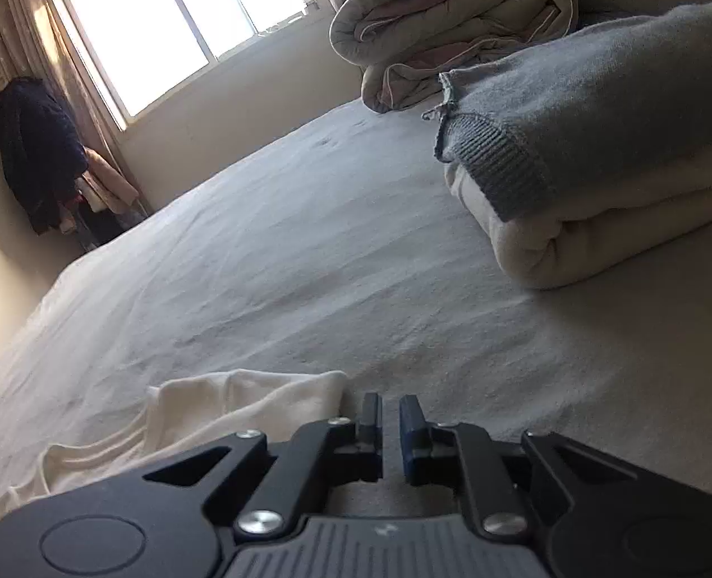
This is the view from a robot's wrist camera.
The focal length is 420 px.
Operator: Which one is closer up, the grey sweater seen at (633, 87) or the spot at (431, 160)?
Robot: the grey sweater seen at (633, 87)
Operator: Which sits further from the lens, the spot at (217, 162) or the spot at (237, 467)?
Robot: the spot at (217, 162)
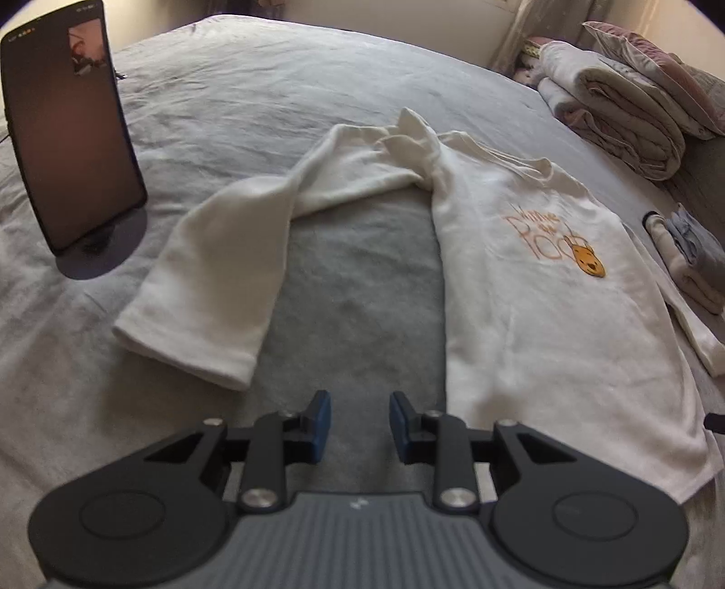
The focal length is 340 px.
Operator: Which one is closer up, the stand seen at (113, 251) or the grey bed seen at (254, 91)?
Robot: the stand
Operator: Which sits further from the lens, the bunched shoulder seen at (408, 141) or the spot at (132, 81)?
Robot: the spot at (132, 81)
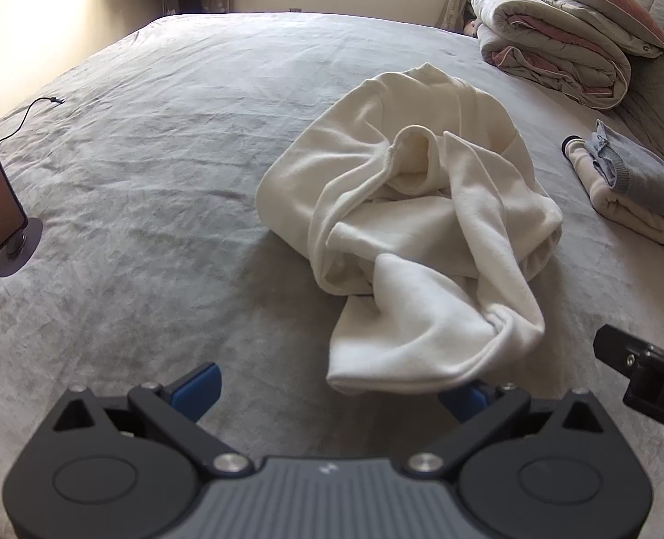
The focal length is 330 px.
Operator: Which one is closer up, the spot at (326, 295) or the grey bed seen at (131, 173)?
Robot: the spot at (326, 295)
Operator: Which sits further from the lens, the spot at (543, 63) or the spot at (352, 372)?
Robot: the spot at (543, 63)
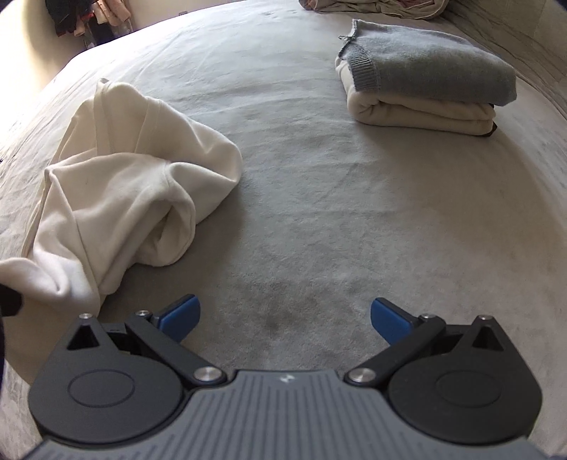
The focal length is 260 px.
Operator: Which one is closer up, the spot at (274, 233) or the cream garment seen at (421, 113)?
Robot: the spot at (274, 233)
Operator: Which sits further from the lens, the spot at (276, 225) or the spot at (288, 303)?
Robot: the spot at (276, 225)
